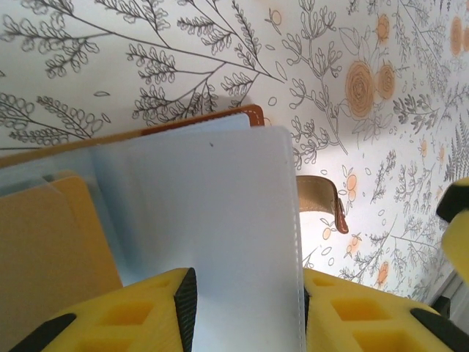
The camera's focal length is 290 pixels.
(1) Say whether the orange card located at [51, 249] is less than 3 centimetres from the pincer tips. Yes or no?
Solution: No
